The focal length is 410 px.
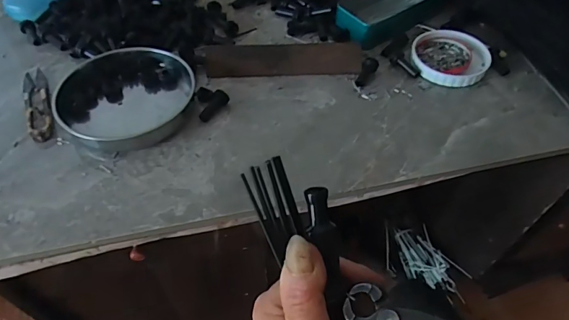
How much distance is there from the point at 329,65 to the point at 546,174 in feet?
1.590

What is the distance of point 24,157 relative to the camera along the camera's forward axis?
0.416m

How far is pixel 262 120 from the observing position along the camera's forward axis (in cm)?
44.3

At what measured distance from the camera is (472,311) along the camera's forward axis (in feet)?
3.574

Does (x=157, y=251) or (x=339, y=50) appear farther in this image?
(x=157, y=251)

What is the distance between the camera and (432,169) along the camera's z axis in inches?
15.96

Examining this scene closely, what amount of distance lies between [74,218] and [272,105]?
225mm

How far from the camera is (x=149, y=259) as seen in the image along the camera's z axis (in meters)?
0.575

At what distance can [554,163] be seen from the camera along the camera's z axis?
695 mm

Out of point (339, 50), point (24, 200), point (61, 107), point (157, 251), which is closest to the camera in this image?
point (24, 200)

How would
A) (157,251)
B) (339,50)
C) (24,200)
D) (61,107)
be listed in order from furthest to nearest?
(157,251), (339,50), (61,107), (24,200)

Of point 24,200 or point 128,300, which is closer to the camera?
point 24,200

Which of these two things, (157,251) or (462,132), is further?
(157,251)

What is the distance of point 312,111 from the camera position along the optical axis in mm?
452

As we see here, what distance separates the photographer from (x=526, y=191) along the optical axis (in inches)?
30.35

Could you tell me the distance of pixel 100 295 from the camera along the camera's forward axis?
0.584 meters

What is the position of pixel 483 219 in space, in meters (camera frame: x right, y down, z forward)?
(0.444, 0.133, 0.918)

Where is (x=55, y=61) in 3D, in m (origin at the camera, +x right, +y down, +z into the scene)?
(-0.284, -0.122, 0.512)

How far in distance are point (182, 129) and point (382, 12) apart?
1.063 feet

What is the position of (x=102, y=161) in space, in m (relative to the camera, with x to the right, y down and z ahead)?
(-0.182, 0.002, 0.410)

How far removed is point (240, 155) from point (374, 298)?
0.729 ft

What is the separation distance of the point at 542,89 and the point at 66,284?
0.642 metres

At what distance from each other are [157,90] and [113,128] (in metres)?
0.080
